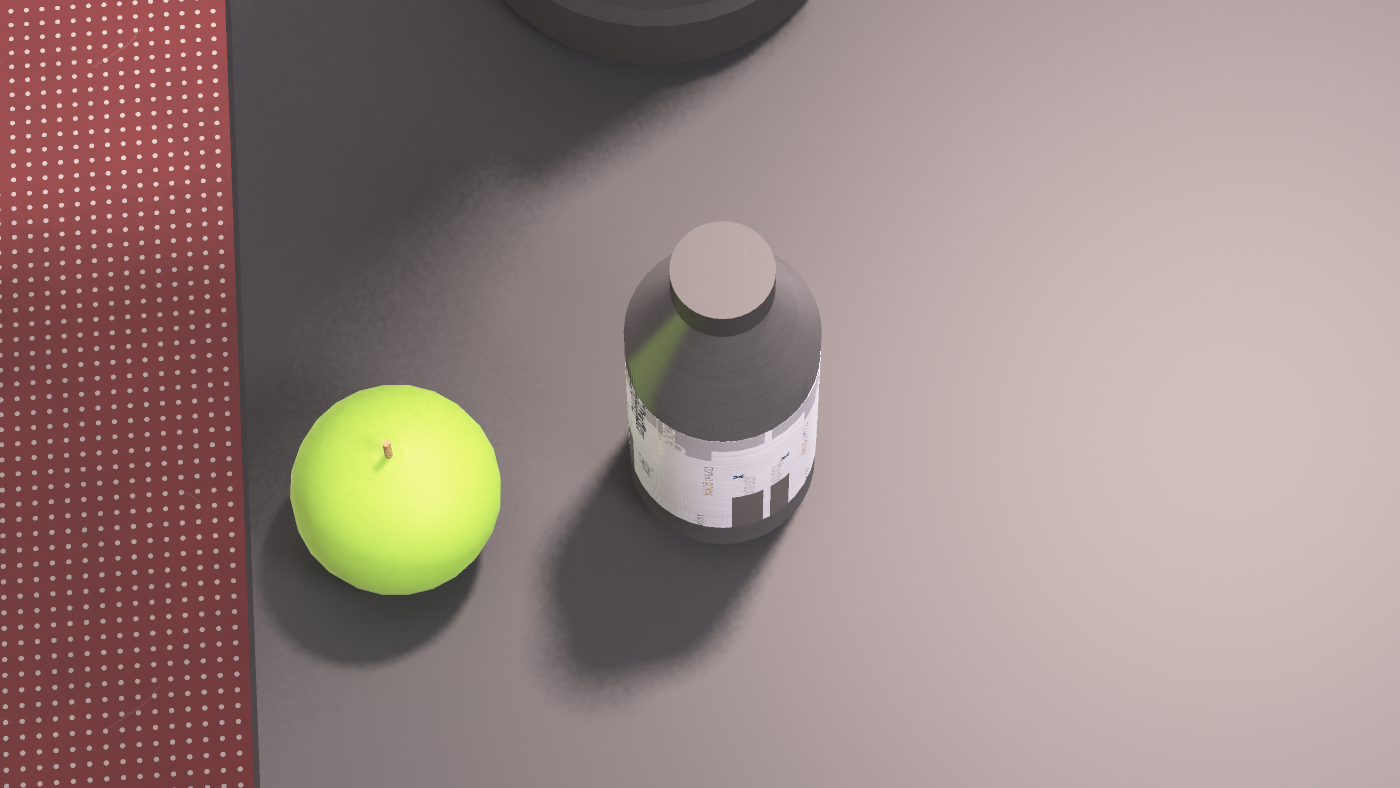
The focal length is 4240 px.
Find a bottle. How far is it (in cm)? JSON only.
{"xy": [722, 386], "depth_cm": 121.4}
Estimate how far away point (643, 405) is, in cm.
124.1
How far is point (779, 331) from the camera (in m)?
1.212
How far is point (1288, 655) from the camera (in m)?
1.303
